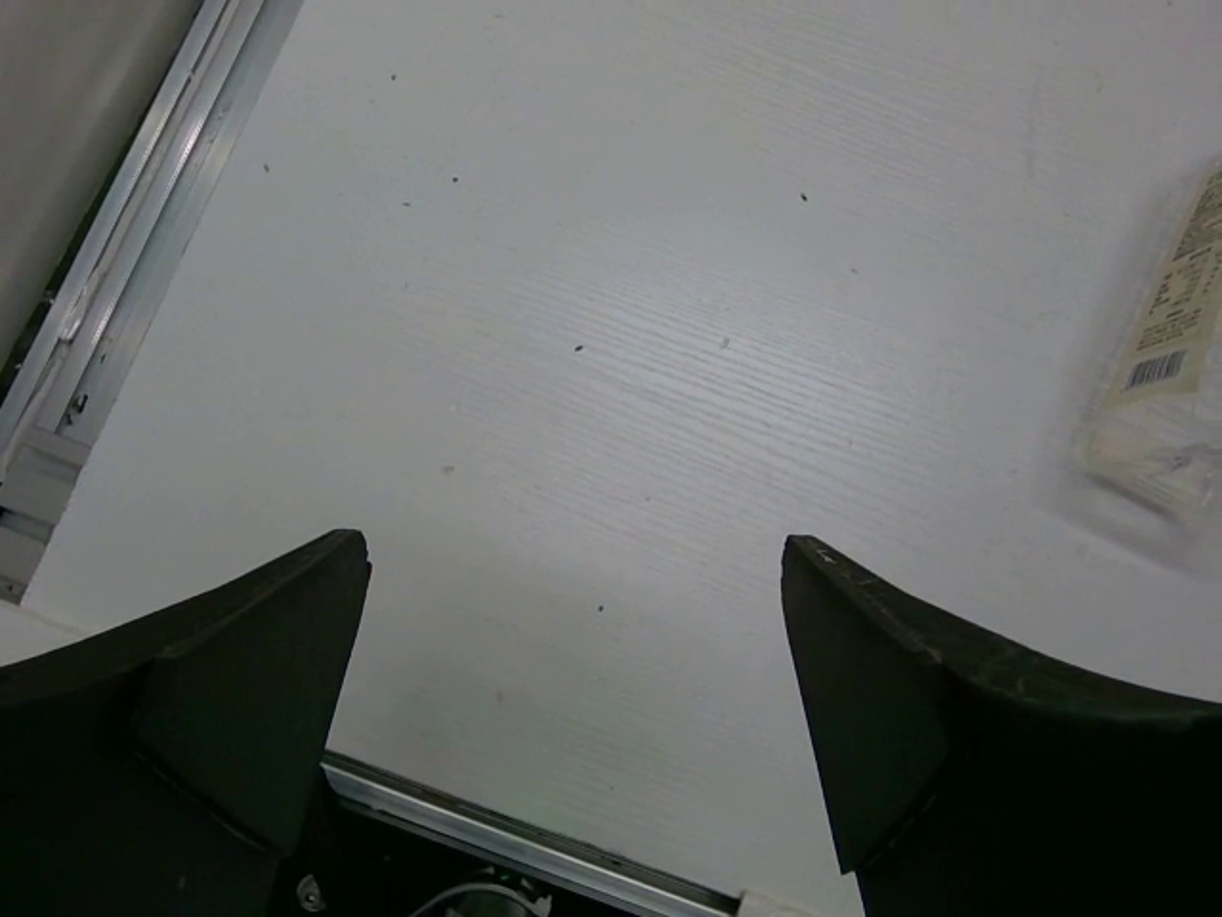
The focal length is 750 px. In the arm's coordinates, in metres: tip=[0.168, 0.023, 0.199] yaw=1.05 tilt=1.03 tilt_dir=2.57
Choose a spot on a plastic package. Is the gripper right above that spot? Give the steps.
Plastic package: pixel (1152, 440)
Where the gripper would land: (552, 562)
Offset right in the picture ~ 0.260 m
Offset up in the picture ~ 0.051 m
Picture right, in the arm's axes = (cos(yaw), sin(yaw)) = (cos(1.05), sin(1.05)) = (0.498, 0.867)
Picture up, in the arm's axes = (-sin(yaw), cos(yaw)) = (-0.867, 0.498)
Move = offset right * picture right + offset up * picture up = 0.260 * (0.498, 0.867) + 0.051 * (-0.867, 0.498) = (0.085, 0.251) m
New position = tip + move = (0.168, 0.023) + (0.085, 0.251) = (0.253, 0.274) m
Distance to move = sqrt(0.085**2 + 0.251**2) = 0.265 m
Lined up (within 0.02 m)? 0.265 >= 0.02, so no
